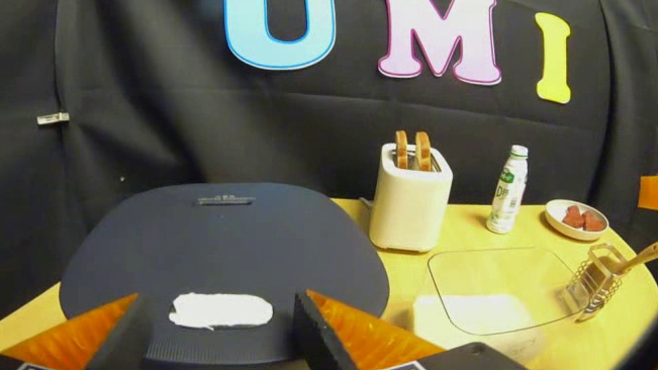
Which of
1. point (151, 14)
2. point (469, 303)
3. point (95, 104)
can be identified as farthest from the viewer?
point (95, 104)

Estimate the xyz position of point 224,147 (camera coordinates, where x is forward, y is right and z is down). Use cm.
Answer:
(80.7, -27.1, -11.2)

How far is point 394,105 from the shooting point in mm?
799

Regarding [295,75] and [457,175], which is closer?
[295,75]

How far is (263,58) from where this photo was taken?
0.74m

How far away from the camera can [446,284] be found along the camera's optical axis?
1.592 ft

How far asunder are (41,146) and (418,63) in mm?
1062

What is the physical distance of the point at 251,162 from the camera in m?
0.83

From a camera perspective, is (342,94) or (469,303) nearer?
(469,303)

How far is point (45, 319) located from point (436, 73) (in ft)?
3.21

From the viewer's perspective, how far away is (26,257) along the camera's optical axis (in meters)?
0.59

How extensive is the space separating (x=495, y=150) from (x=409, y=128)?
27.5cm

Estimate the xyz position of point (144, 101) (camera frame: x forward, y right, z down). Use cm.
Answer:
(73.8, -49.0, -25.6)

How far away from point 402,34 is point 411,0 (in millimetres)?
113

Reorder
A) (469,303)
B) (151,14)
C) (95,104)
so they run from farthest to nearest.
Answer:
(95,104) > (151,14) > (469,303)

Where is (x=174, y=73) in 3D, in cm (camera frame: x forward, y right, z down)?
(71.6, -38.7, -33.0)

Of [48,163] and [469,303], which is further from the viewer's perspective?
[48,163]

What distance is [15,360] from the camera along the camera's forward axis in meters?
0.05

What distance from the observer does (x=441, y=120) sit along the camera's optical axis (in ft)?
2.66

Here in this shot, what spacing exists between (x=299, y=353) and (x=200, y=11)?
2.825 feet

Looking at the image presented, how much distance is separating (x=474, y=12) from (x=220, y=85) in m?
0.73

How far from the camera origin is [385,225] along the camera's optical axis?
0.57 meters

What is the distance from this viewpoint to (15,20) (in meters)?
0.42
